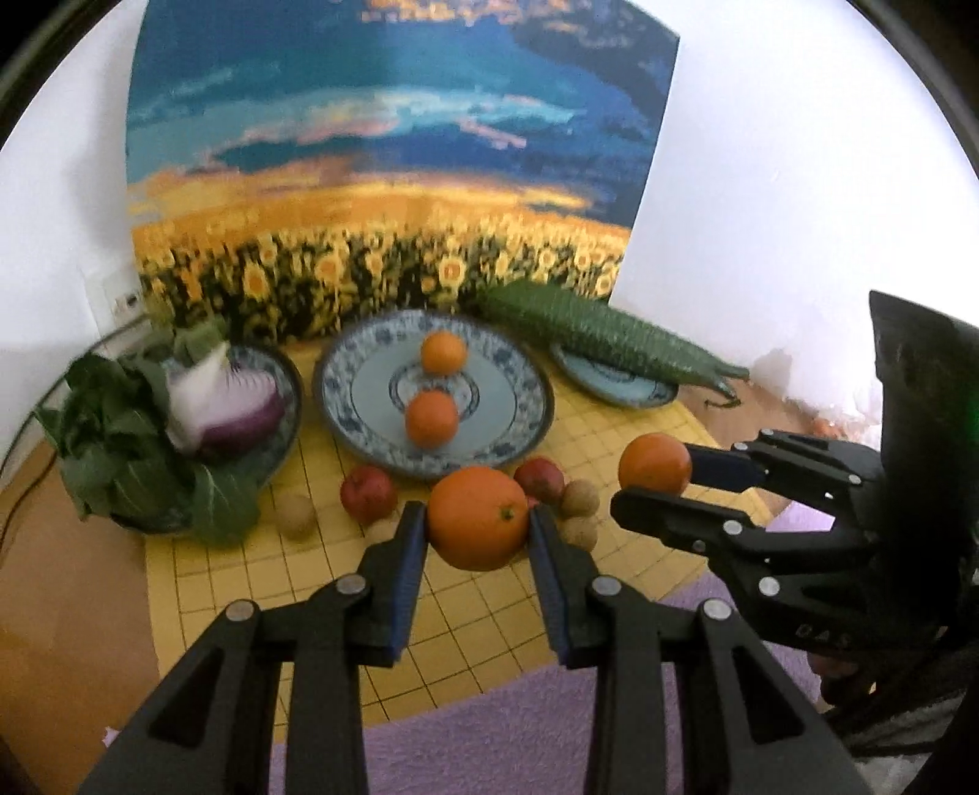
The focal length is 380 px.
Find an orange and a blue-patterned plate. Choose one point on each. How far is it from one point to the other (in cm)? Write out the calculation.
Orange: at (477, 506), depth ≈ 10.9 cm
Blue-patterned plate: at (365, 382), depth ≈ 27.2 cm
Difference in the image plane ≈ 9.7 cm
Depth difference = 27.2 − 10.9 = 16.3 cm
Distance = √(difference in the image plane² + depth difference²) = √(9.7² + 16.3²) = 19.0 cm
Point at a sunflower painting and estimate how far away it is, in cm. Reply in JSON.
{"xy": [335, 164], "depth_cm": 21.8}
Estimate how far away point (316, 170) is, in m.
0.215
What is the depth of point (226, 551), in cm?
16.9
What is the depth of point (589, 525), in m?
0.208
